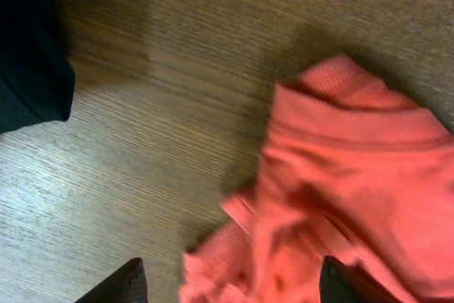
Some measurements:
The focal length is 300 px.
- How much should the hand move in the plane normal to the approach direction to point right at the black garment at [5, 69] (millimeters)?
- 92 mm to the left and 55 mm up
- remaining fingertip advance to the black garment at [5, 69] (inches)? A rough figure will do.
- Approximately 2 in
